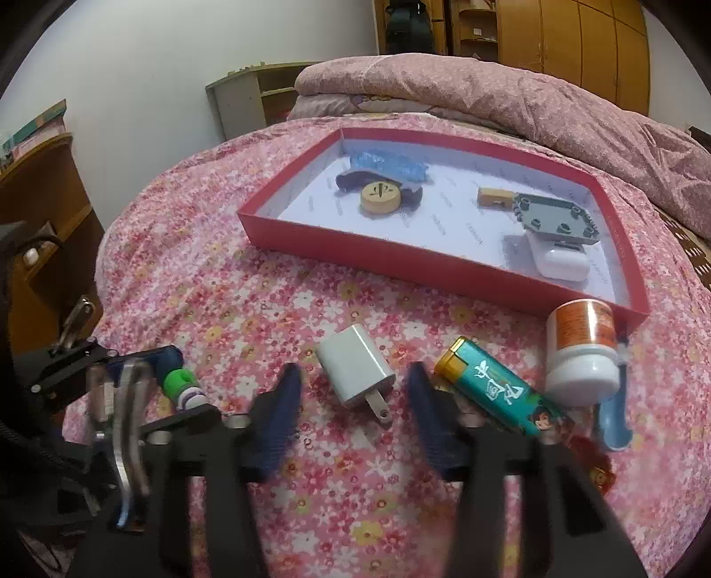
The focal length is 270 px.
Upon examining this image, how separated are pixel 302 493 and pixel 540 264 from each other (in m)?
0.183

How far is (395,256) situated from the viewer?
14.4 centimetres

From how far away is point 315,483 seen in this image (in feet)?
0.338

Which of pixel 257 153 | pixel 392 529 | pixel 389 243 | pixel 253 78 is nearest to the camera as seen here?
pixel 392 529

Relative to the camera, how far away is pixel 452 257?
0.413 ft

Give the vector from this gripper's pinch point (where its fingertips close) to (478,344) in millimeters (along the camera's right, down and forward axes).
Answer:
(63, -13, 3)

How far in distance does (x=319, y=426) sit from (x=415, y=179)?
0.208 m

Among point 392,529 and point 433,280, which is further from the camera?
point 433,280

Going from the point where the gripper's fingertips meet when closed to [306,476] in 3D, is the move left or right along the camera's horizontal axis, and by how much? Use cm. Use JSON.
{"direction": "left", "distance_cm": 2.4}

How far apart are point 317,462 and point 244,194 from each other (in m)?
0.250

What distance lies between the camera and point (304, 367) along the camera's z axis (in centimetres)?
13.8

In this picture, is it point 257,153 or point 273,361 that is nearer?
point 273,361

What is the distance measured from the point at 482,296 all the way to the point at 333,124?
488 mm

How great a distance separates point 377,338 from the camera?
0.469ft

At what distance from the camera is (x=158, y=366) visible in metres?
0.129

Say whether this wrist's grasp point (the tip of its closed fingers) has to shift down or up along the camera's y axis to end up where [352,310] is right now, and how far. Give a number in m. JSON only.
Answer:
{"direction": "up", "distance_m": 0.030}

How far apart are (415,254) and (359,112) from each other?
0.750 meters

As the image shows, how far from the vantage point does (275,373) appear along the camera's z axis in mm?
138

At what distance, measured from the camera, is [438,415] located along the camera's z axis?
8.1 centimetres

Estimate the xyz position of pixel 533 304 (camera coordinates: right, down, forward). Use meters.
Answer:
(0.096, 0.003, 0.126)

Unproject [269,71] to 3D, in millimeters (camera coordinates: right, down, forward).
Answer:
(-455, -1198, 1017)

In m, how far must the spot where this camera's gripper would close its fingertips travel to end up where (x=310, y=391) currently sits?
0.026

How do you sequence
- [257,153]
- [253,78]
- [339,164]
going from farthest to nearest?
[253,78], [257,153], [339,164]

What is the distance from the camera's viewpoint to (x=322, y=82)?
659 millimetres

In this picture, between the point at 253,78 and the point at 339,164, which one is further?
the point at 253,78

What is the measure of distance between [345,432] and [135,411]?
14.6cm

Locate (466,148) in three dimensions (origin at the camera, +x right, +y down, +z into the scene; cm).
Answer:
(11.0, -14.9, 22.7)
